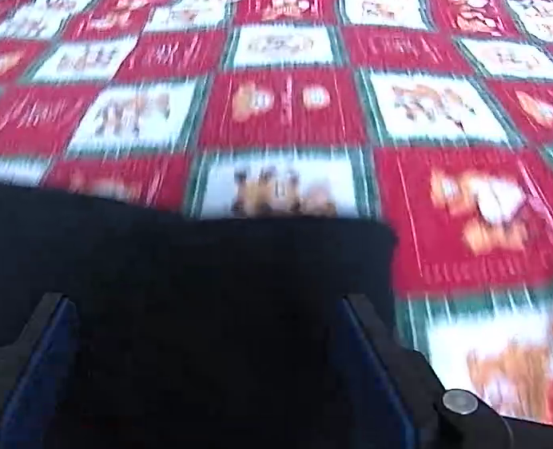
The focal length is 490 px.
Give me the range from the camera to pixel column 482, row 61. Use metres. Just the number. 0.346
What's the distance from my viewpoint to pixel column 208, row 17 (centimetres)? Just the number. 43.5
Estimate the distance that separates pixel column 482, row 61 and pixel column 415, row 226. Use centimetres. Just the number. 21.1
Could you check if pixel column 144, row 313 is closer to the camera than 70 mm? Nope.
